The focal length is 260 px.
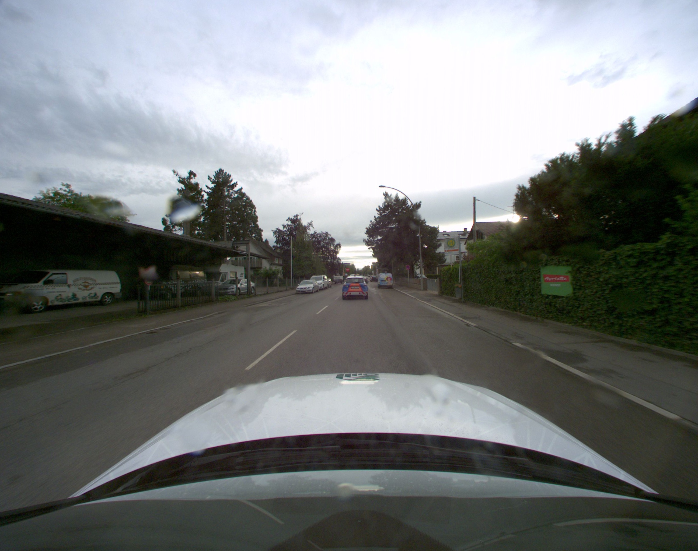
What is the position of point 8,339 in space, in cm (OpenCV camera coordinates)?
(-946, 177, 714)

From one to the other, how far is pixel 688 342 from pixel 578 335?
1.69 metres

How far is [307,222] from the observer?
62462 mm

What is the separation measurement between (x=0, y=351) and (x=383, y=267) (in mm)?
64904

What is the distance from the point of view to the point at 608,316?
5734 mm

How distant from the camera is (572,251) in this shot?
7.53 metres

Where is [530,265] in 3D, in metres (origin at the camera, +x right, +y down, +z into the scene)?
(5.61, -0.28, 8.29)

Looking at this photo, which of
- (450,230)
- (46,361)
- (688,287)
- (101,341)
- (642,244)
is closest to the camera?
(688,287)

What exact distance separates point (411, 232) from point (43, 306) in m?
30.3

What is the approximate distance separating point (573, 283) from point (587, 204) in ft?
6.28

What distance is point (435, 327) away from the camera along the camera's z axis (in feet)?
25.0

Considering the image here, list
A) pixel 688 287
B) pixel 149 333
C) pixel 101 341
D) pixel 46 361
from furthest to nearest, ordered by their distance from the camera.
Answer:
1. pixel 149 333
2. pixel 101 341
3. pixel 46 361
4. pixel 688 287

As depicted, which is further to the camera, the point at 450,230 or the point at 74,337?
the point at 450,230

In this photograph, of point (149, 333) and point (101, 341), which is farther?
point (149, 333)

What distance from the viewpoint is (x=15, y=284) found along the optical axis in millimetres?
11027

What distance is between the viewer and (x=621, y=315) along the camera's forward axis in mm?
5399

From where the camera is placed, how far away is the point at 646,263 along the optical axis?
193 inches

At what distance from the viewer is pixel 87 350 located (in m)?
6.46

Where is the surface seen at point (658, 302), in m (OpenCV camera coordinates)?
(5.48, 0.51, 4.71)

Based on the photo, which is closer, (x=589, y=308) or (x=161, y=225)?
(x=589, y=308)

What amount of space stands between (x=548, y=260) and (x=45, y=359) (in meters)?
12.8

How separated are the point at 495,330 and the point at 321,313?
625 cm

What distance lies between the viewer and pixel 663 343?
4.64m
